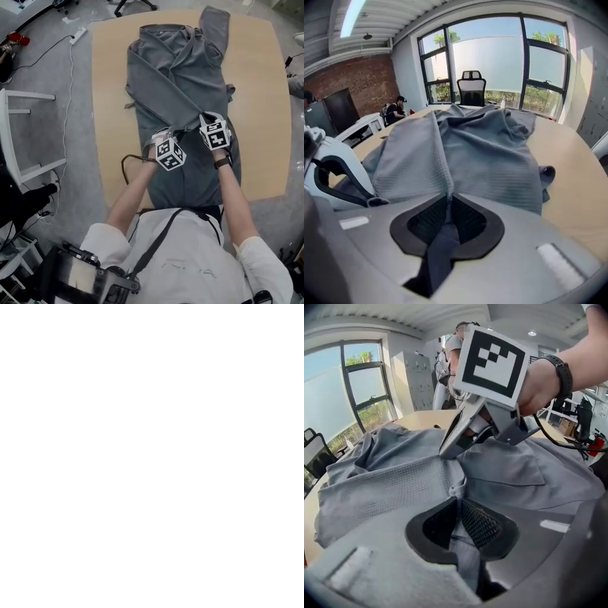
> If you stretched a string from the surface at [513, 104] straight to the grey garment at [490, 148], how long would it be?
2.12 m
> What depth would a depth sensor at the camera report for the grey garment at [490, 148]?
0.17 m
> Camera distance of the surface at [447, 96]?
2.16 m
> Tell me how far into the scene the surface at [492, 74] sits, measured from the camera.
1.41 m
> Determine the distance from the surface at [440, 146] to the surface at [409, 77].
2.97 m
